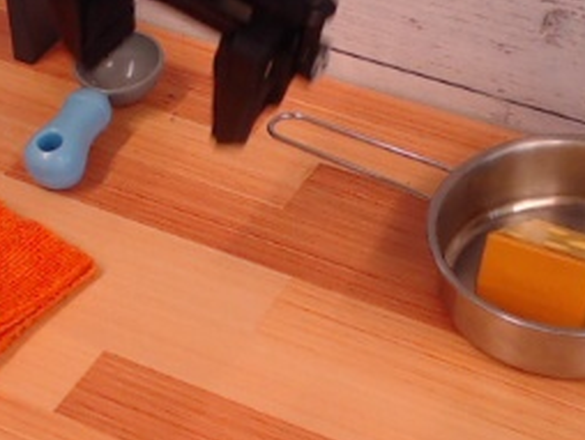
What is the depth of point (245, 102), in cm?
40.7
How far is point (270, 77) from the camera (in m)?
0.406
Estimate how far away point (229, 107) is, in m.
0.414
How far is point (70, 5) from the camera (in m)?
0.422
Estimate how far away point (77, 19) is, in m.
0.425
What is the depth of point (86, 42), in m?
0.438
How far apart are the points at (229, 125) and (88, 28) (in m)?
0.056
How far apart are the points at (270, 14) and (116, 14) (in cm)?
7.4
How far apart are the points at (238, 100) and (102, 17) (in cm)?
6.2
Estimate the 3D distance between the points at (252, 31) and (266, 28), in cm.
0.4
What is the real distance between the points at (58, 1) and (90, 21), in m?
0.014
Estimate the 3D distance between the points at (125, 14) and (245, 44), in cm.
7.6
